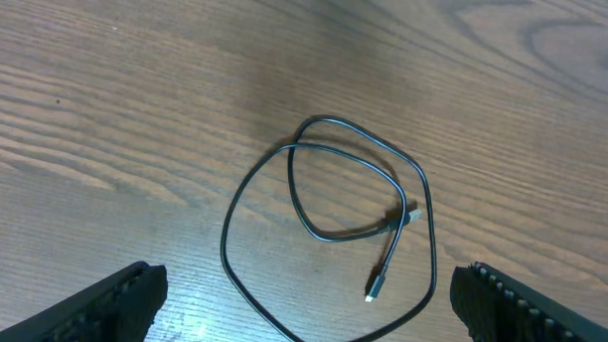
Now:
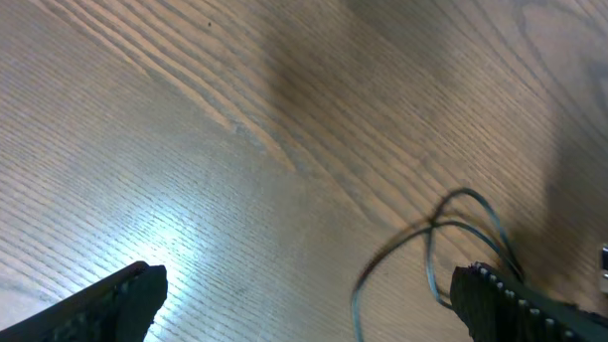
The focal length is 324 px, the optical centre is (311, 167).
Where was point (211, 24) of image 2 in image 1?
[59, 100]
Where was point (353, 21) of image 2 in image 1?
[193, 49]
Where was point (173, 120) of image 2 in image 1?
[52, 200]
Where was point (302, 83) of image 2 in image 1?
[164, 121]
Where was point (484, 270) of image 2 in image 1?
on the gripper
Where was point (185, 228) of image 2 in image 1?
hidden
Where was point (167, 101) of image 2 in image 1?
[40, 185]
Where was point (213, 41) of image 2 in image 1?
[66, 115]
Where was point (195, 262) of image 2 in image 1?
hidden
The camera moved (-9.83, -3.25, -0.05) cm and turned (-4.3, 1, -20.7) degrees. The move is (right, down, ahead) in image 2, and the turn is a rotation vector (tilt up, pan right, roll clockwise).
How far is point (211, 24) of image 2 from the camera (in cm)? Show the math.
Same point in image 1: (59, 100)
Lens distortion: small
With the camera's turn undone = (59, 100) rotated by (4.3, -1, 20.7) degrees = (89, -17)
Disparity in x = 89 - 211 = -122 px
Pixels from centre = 89 - 311 = -222 px
Depth = (focal length × move right - pixels from centre × move ahead) / disparity = (324 × (-9.83) - (-222) × (-0.05)) / (-122) = (-3184.92 - 11.1) / (-122) = -3196.02 / (-122) = 26.2 cm
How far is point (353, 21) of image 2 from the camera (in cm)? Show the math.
Same point in image 1: (193, 49)
Lens distortion: small
With the camera's turn undone = (193, 49) rotated by (4.3, -1, 20.7) degrees = (238, -17)
Disparity in x = 238 - 353 = -115 px
Pixels from centre = 238 - 311 = -73 px
Depth = (focal length × move right - pixels from centre × move ahead) / disparity = (324 × (-9.83) - (-73) × (-0.05)) / (-115) = (-3184.92 - 3.65) / (-115) = -3188.57 / (-115) = 27.7 cm
